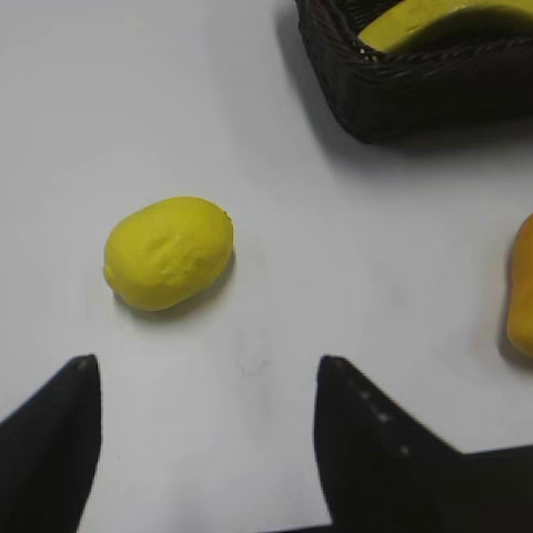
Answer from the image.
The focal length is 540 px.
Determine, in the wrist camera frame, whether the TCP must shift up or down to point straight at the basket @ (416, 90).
up
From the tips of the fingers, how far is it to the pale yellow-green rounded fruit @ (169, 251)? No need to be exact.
205 millimetres
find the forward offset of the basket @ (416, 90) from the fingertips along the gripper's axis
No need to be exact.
260 millimetres
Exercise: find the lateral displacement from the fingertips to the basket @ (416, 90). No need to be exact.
right 135 millimetres
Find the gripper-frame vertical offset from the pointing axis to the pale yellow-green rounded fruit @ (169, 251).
down 41 millimetres
